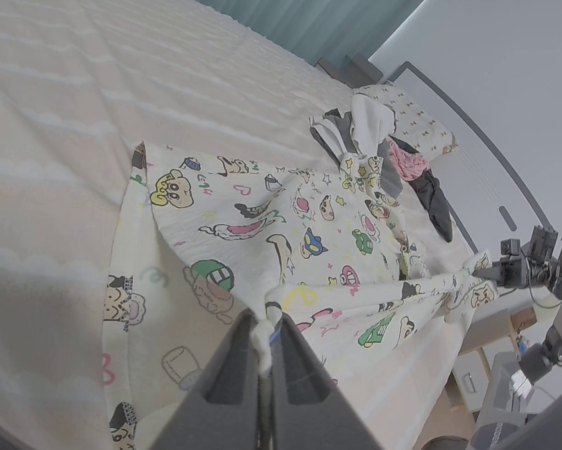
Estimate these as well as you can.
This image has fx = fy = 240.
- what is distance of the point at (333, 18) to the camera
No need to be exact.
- Depth: 119 centimetres.
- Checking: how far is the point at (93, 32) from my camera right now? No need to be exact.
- It's 24 centimetres away.
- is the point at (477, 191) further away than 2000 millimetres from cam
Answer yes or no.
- No.
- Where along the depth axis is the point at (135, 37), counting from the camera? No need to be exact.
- About 31 centimetres.
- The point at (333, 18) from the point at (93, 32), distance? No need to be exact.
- Somewhere around 156 centimetres.
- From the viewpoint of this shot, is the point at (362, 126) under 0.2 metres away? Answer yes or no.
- No.
